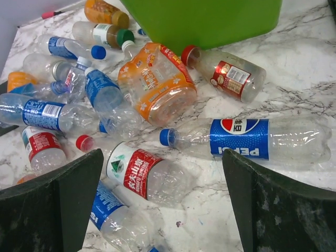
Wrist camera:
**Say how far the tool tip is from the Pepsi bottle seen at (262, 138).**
16.5cm

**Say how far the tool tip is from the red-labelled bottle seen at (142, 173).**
17.4cm

